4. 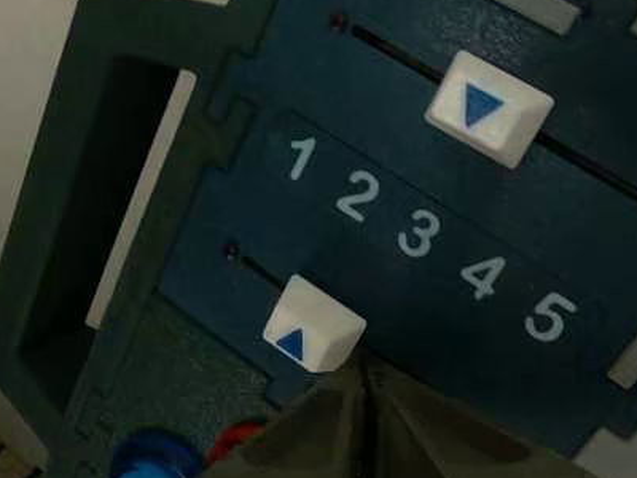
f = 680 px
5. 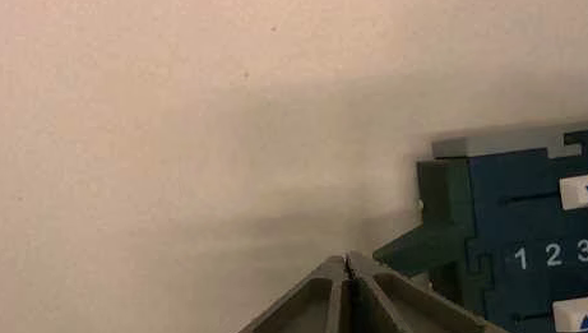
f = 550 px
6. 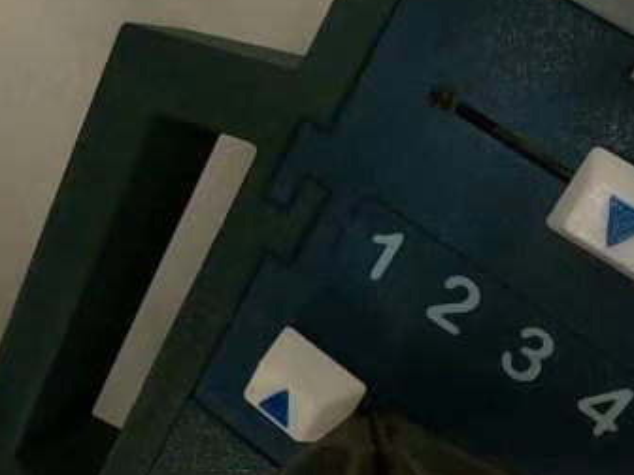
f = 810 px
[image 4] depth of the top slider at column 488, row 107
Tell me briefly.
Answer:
112 mm.
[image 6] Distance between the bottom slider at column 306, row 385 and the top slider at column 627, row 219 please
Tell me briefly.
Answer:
Best guess: 66 mm.
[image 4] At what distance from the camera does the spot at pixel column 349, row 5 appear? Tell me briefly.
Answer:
Approximately 134 mm.
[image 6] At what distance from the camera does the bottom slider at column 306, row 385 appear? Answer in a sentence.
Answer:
I'd say 147 mm.
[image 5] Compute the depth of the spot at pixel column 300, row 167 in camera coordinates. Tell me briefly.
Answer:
Estimated at 339 mm.
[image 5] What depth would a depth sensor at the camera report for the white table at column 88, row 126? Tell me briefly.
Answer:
Estimated at 343 mm.
